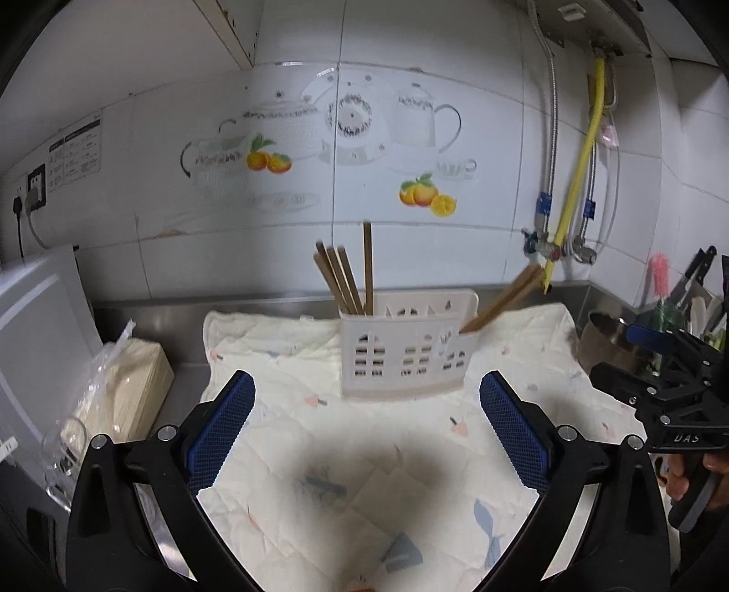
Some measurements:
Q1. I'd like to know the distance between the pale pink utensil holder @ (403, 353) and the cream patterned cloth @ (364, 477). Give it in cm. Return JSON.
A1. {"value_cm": 16.2}

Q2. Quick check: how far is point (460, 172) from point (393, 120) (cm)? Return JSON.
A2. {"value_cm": 13.5}

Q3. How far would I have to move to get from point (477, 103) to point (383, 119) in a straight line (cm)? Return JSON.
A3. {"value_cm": 16.9}

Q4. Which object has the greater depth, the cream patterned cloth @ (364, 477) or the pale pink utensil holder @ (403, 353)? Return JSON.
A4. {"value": "pale pink utensil holder"}

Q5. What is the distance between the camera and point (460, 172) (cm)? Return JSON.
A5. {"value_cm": 40.4}

